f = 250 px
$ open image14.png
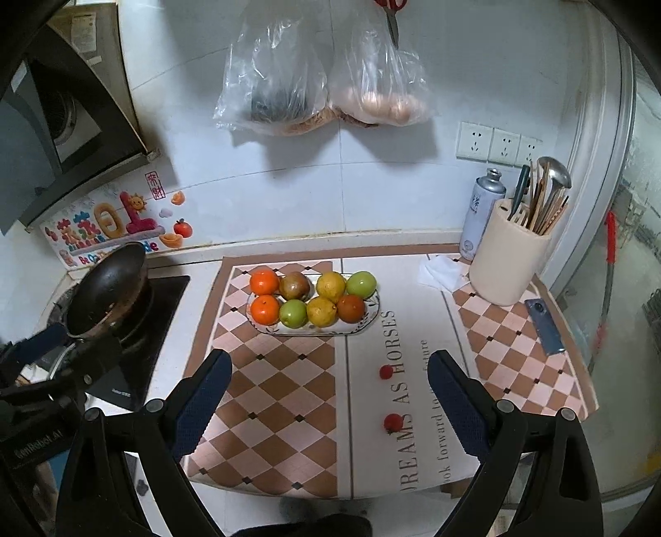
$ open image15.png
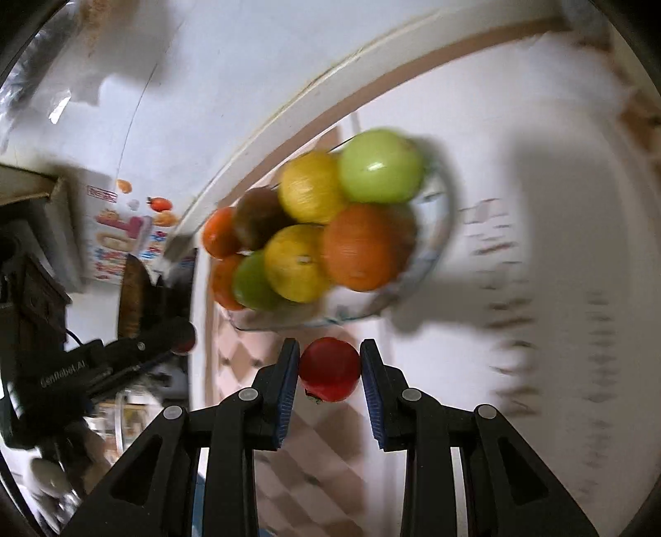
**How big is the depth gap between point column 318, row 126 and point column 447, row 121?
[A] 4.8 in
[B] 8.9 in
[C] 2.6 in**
[A] 4.8 in

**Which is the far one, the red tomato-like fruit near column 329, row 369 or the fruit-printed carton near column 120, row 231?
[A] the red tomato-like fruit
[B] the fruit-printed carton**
[B] the fruit-printed carton

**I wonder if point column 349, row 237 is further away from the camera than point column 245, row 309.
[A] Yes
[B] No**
[B] No

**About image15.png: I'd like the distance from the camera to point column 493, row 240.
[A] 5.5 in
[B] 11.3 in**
[A] 5.5 in

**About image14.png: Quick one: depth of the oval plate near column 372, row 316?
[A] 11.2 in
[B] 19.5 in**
[B] 19.5 in

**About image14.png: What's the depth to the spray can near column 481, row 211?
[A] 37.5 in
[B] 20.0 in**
[B] 20.0 in

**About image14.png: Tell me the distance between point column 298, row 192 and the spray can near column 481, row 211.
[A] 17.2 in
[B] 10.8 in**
[A] 17.2 in

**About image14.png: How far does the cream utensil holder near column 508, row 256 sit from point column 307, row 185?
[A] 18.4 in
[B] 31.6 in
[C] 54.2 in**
[A] 18.4 in

